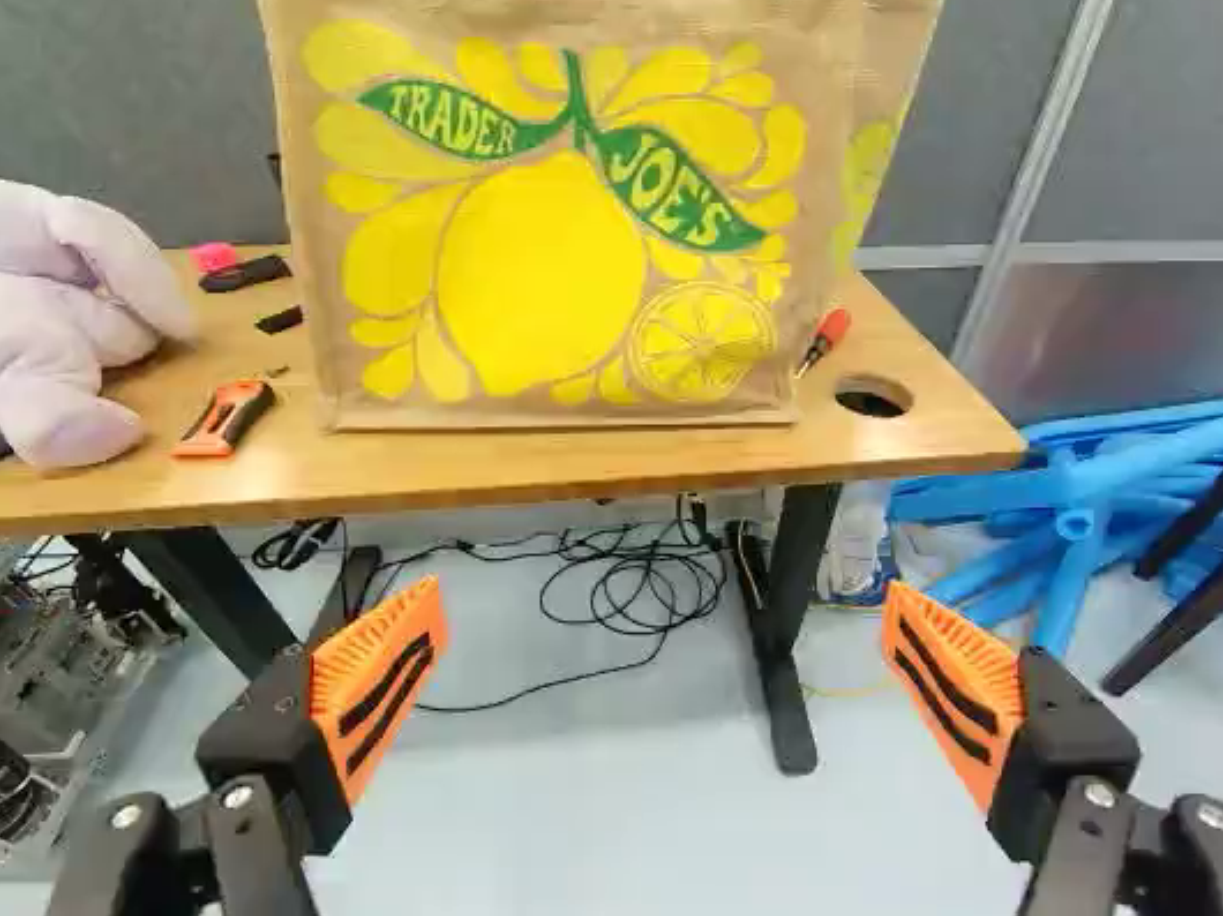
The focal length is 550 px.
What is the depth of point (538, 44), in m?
0.39
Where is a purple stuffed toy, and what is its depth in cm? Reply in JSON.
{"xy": [42, 326], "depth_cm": 43.9}
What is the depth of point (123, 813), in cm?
10.0
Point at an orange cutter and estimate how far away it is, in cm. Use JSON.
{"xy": [227, 418], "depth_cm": 48.2}
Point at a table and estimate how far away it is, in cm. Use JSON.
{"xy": [596, 464], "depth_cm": 46.5}
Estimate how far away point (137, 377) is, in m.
0.55
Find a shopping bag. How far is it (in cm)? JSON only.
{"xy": [538, 254], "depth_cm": 44.8}
